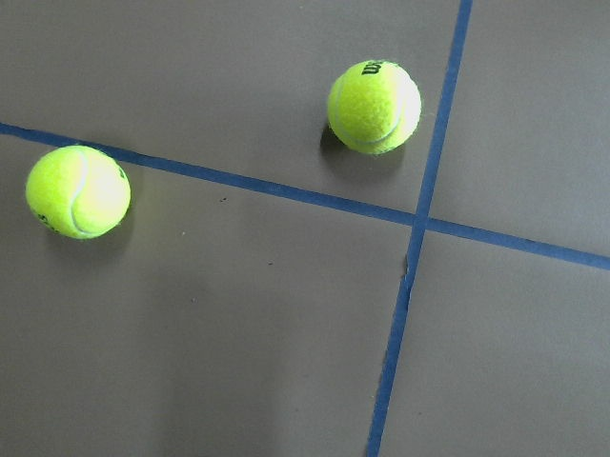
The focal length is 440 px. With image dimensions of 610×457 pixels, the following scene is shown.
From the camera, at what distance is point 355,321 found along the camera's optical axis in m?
0.347

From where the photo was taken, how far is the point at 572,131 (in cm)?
35.9

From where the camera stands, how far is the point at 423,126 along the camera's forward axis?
0.361 meters

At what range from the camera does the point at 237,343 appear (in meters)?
0.347

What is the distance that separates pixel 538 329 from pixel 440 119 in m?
0.185

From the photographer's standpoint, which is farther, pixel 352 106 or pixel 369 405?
pixel 369 405

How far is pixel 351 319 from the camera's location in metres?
0.348

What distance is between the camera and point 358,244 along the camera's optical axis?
1.158ft

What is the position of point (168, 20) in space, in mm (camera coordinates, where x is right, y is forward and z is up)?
(-117, 373, 175)

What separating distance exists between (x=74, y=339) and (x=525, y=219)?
0.372 m

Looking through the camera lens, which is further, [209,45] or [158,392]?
[209,45]

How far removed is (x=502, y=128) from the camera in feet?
1.181

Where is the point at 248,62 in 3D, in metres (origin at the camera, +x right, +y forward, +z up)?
(-0.048, 0.368, 0.138)

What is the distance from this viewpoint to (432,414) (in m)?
0.340

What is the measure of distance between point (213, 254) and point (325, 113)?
147 millimetres

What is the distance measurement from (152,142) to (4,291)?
169mm

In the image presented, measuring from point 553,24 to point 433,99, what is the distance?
12.2cm

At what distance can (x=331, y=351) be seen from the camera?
0.346 m

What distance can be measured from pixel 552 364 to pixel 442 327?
0.089 meters

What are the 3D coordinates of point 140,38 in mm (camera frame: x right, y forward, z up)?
(-140, 371, 159)
